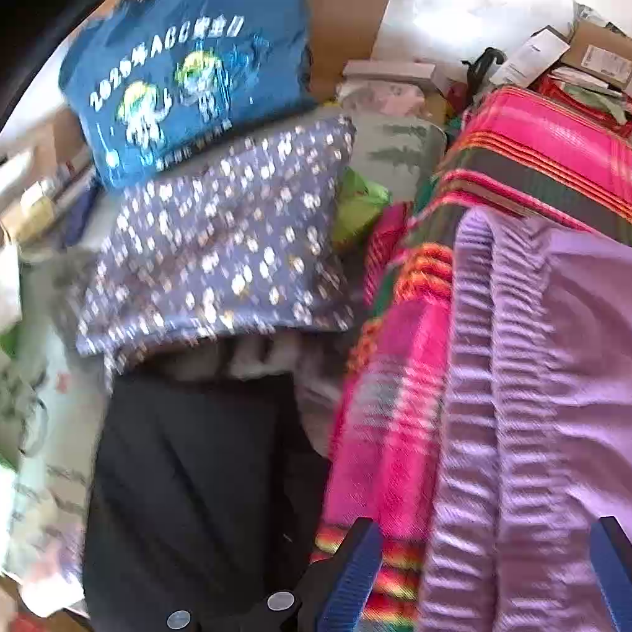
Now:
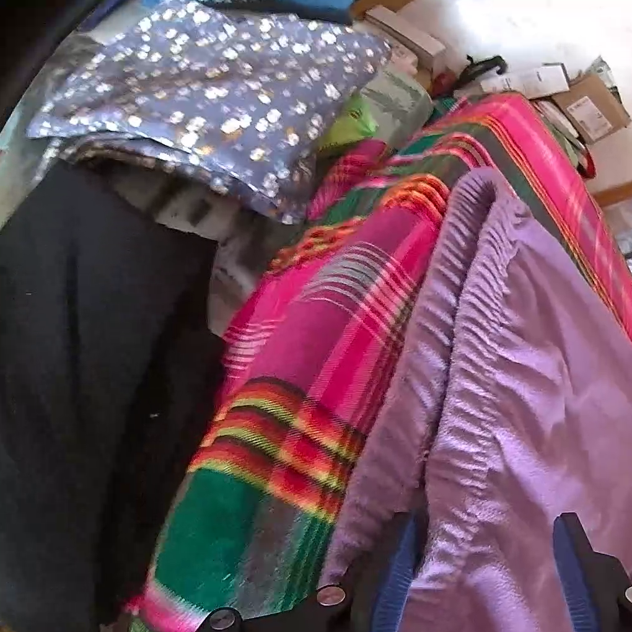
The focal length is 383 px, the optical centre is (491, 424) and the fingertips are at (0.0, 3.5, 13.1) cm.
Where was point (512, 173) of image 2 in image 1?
[528, 181]
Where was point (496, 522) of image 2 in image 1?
[587, 582]
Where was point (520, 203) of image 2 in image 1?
[539, 217]
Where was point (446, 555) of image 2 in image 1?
[530, 627]
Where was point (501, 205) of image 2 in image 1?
[502, 244]
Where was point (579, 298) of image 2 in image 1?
out of view
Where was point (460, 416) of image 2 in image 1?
[522, 493]
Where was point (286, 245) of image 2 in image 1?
[352, 345]
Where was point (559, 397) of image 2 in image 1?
out of view
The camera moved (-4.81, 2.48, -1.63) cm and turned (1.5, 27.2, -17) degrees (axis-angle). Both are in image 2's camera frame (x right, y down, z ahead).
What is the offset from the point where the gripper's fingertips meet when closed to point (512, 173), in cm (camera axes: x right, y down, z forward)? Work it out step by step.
Match in image 1: (528, 181)
Lens distortion: too large to triangulate
Depth by eye ≈ 23.1 cm
Right of the camera ≈ 1.5 cm
Down from the camera ≈ -17.9 cm
Offset = (right, down, depth) − fingertips = (1.5, -17.9, 23.1) − (0.0, 3.5, 13.1) = (1.5, -21.4, 10.0) cm
If I closed now, would that point be between the fingertips? no
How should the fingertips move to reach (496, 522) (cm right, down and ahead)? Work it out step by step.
Match in image 1: (587, 582)
Lens distortion: large, but it mostly cancels out here
Corrected for the turn = (587, 582) rotated by (-1.5, -27.2, 17) degrees = (350, 592)
Parallax in x = 350 − 496 = -146 px
Pixels from centre = 350 − 491 = -141 px
Depth = (focal length × move right − pixels from centre × move ahead) ÷ parallax = (383 × (-4.81) − (-141) × (-1.63)) ÷ (-146) = (-1842.23 − 229.83) ÷ (-146) = -2072.06 ÷ (-146) = 14.2 cm
Right of the camera = (x − centre x) × depth ÷ focal length = (496 − 491) × 14.2 ÷ 383 = 0.2 cm
Down from the camera = (y − centre y) × depth ÷ focal length = (522 − 424) × 14.2 ÷ 383 = 3.6 cm
Offset = (right, down, depth) − fingertips = (0.2, 3.6, 14.2) − (0.0, 3.5, 13.1) = (0.2, 0.1, 1.1) cm
If I closed now, would that point be between the fingertips? maybe
